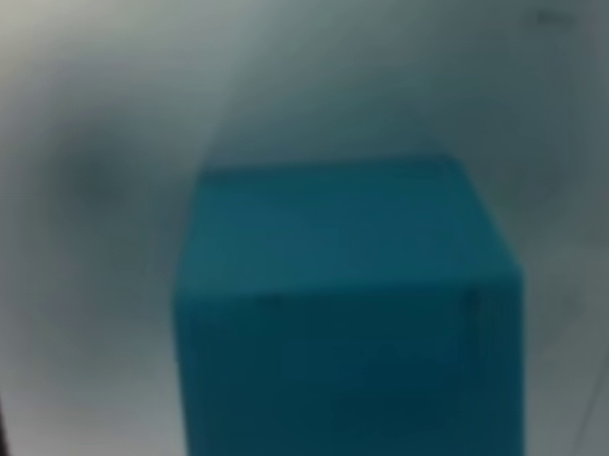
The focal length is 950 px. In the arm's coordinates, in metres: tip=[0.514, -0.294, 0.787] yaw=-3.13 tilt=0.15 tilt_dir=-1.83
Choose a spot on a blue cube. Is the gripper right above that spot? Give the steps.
Blue cube: at (348, 308)
Spot straight below the gripper: (354, 371)
Gap right in the picture ≈ -0.002 m
Gap up in the picture ≈ 0.014 m
Picture right, in the arm's axes = (cos(yaw), sin(yaw)) = (cos(-3.13), sin(-3.13)) = (-1.000, -0.012)
Picture up, in the arm's axes = (-sin(yaw), cos(yaw)) = (0.012, -1.000)
Move = gap right × picture right + gap up × picture up = -0.002 × (-1.000, -0.012) + 0.014 × (0.012, -1.000) = (0.002, -0.014) m
New position = tip + move = (0.514, -0.294) + (0.002, -0.014) = (0.516, -0.308) m
Length of the move = √(0.002² + (-0.014)²) = 0.014 m
Lined up (within 0.02 m)? 0.014 < 0.02, so yes
